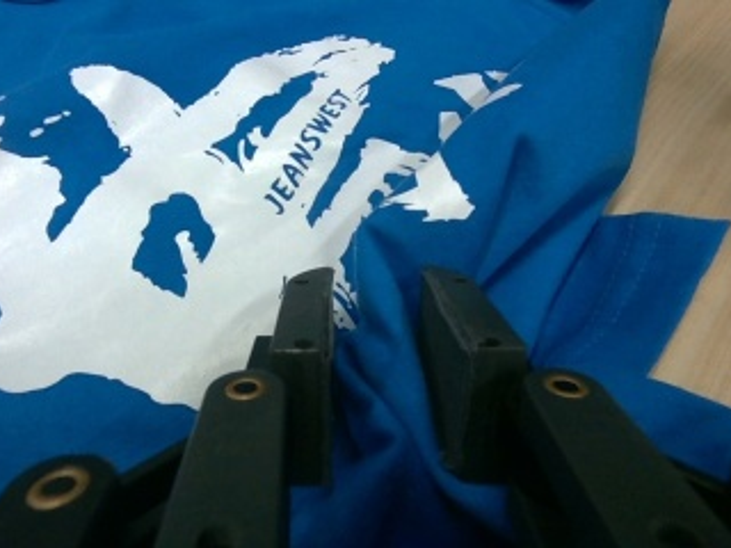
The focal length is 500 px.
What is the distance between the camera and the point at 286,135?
0.159 m

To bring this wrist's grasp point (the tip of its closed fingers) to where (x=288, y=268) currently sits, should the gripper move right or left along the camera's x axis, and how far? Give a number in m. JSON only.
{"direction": "left", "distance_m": 0.022}

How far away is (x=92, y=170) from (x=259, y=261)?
0.060 meters

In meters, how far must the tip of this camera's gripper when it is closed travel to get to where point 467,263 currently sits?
0.023

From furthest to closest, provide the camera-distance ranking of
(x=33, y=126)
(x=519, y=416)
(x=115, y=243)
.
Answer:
(x=33, y=126) > (x=115, y=243) > (x=519, y=416)

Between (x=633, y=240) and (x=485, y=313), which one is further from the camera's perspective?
(x=633, y=240)

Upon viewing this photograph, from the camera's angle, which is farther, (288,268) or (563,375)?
(288,268)

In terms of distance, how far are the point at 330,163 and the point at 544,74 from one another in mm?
71

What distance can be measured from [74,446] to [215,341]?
1.27 inches

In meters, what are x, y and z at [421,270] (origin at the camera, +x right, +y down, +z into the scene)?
(0.012, -0.001, 0.110)

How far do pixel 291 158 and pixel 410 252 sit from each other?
5.9cm

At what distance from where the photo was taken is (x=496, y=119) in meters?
0.138

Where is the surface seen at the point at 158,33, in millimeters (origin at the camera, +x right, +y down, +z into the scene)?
(-75, -87, 174)

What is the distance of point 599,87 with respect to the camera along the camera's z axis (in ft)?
0.492

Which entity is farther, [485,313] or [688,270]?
[688,270]

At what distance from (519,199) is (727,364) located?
0.066m

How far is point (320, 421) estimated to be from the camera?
76 millimetres

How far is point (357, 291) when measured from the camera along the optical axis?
107 millimetres

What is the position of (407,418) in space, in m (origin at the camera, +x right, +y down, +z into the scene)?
(0.007, 0.025, 0.086)

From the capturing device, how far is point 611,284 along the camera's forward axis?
0.124 meters

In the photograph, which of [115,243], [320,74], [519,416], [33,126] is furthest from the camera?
[320,74]

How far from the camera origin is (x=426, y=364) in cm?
9.5

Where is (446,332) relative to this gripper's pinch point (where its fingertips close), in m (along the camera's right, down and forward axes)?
(0.010, 0.002, -0.029)

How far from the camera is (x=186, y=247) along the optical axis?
0.406ft

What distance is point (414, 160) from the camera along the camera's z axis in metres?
0.157

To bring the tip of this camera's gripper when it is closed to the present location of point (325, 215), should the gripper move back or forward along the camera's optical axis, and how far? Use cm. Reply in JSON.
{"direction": "forward", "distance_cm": 2.2}
